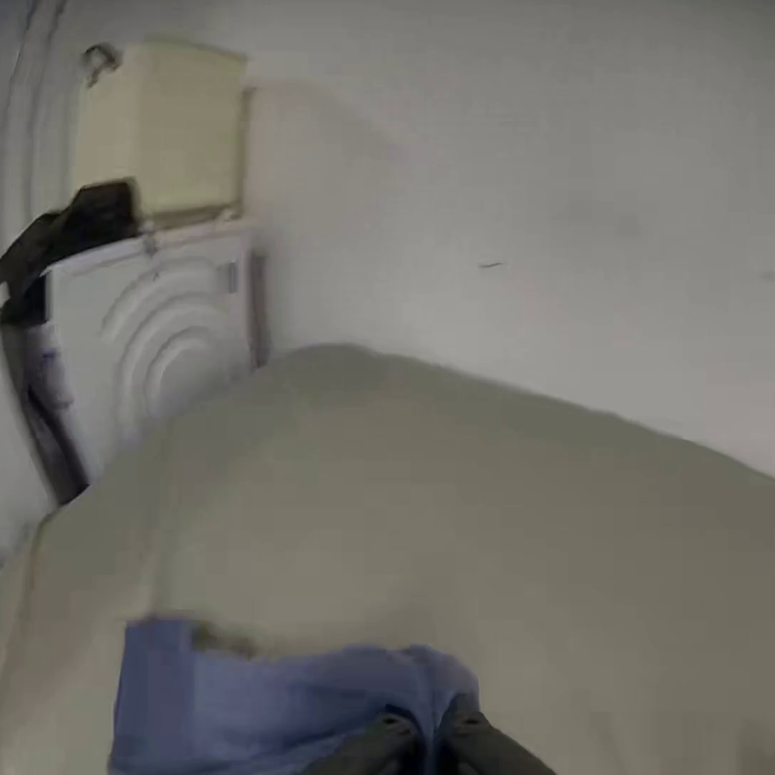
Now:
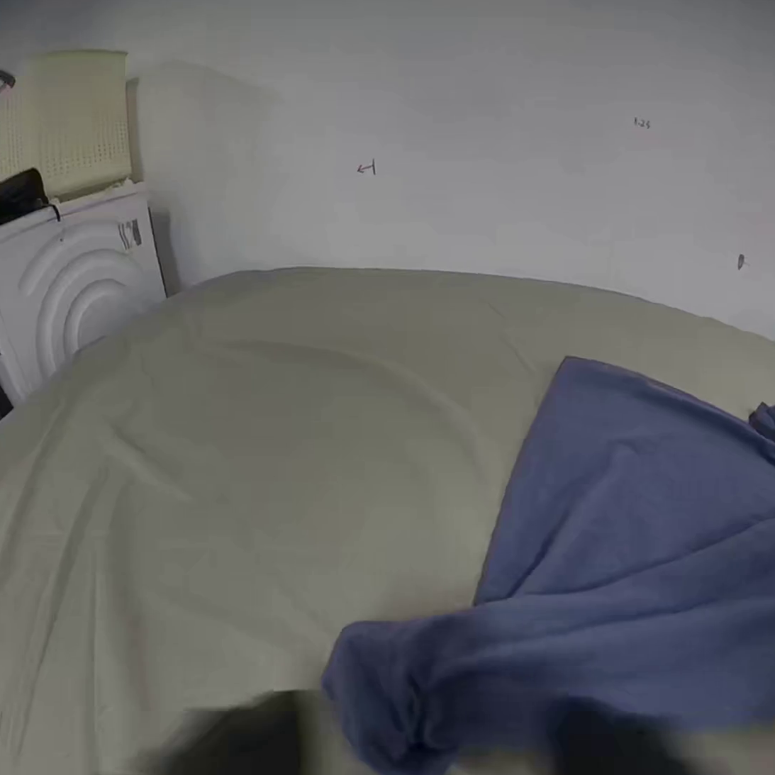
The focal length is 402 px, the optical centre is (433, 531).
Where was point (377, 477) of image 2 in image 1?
hidden
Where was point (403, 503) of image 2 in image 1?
out of view
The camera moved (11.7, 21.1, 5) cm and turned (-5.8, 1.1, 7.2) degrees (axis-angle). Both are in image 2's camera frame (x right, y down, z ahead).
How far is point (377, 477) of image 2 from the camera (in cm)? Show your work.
Same point in image 1: hidden, so can't triangulate
Depth ≈ 26.9 cm
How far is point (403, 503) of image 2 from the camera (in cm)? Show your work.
Same point in image 1: out of view, so can't triangulate
Depth ≈ 25.3 cm
